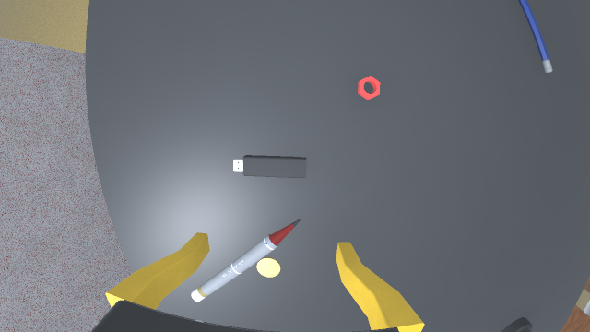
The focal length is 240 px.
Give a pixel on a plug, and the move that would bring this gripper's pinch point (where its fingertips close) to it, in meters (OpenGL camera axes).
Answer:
(271, 166), offset (0.001, 0.055, 0.004)

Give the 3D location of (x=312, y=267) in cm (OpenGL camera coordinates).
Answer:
(1.4, -7.7, -17.0)

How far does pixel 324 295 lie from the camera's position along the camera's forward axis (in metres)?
0.17

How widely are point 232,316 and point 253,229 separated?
0.321 feet

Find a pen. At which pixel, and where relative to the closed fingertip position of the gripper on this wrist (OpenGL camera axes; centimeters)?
(242, 263), offset (-2.2, -1.5, -0.7)

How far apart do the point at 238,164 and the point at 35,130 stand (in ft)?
1.71

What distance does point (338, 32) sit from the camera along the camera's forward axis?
0.14 m

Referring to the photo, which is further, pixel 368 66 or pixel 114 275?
pixel 114 275

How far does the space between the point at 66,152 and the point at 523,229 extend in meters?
0.79

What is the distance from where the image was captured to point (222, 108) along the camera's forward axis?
0.15 m

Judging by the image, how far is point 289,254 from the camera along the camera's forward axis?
0.552 feet

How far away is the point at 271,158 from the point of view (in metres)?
0.15

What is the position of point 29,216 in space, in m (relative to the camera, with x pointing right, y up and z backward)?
(-0.513, -0.097, -0.250)

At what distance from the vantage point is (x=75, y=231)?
1.207 feet

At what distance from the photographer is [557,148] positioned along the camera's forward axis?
142 mm

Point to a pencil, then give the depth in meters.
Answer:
[538, 47], 0.122 meters

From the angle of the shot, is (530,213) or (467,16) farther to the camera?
(530,213)

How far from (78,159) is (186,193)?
0.51 meters

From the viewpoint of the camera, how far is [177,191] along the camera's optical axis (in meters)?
0.16

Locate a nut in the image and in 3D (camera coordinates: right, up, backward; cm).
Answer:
[372, 83], at (4.9, 5.2, -14.1)

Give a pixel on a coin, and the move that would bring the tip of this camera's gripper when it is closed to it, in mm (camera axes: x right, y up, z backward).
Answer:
[268, 266], offset (-4, -21, -16)
